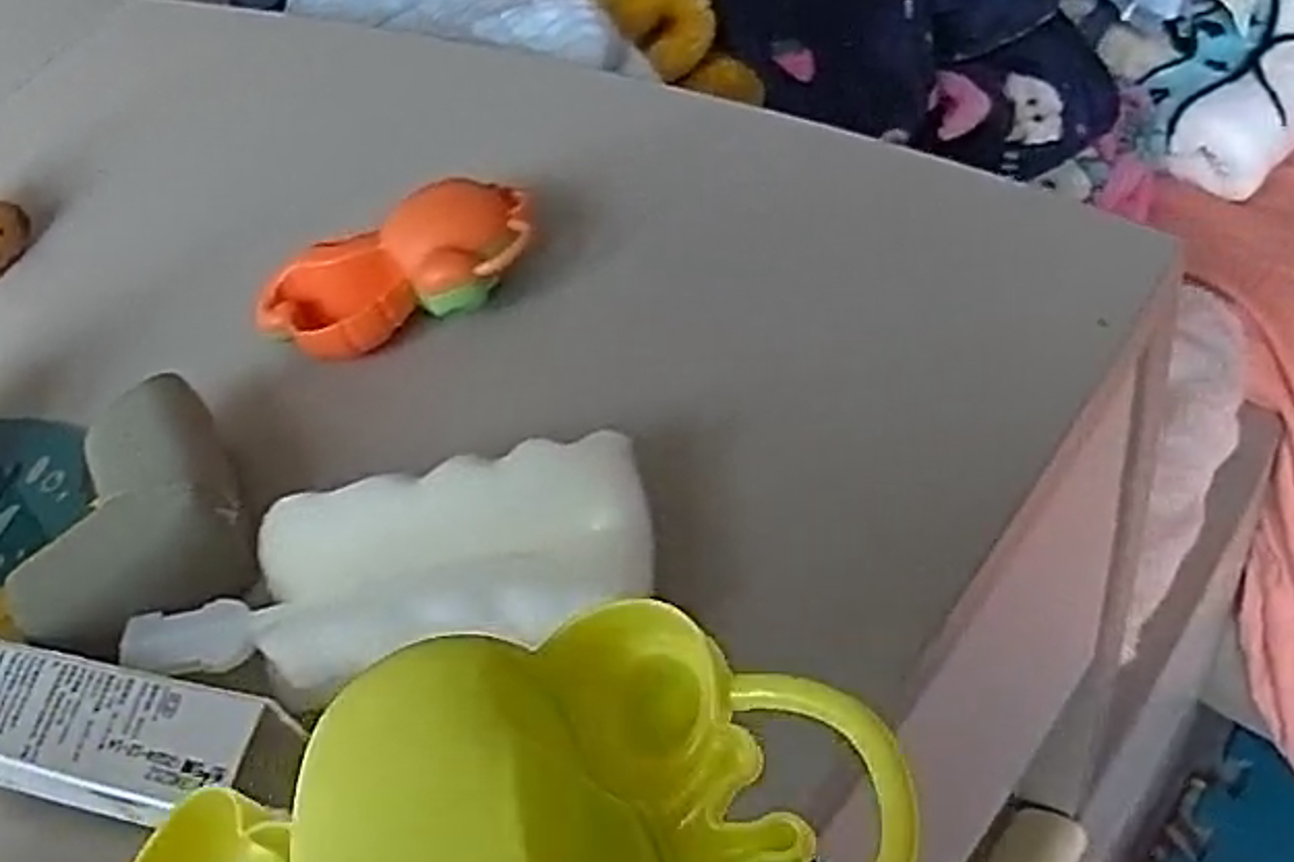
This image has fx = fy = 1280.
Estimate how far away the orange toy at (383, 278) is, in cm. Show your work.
Actual size ≈ 7.6 cm
Edges: (271, 335), (528, 206)
Size in pixels = √((528 - 271)² + (335 - 206)²) = 288 px
Depth = focal length × actual size / size in pixels = 1280 × 7.6 / 288 = 33.8 cm
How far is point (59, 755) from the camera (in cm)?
24.5
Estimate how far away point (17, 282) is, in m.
0.418
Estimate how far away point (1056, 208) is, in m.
0.301
